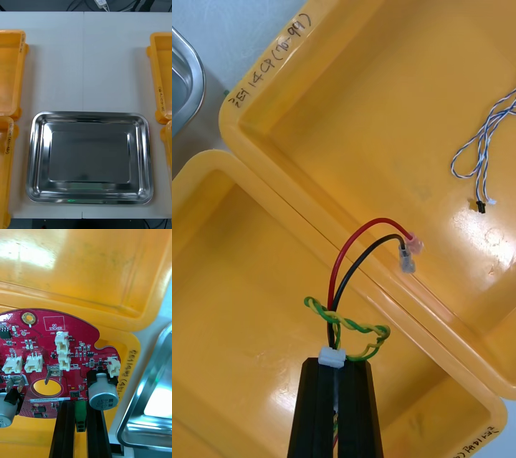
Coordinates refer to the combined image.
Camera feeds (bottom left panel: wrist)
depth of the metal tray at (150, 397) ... 27.2 cm
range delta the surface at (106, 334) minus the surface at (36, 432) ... -12.8 cm
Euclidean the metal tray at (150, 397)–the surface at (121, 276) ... 22.9 cm
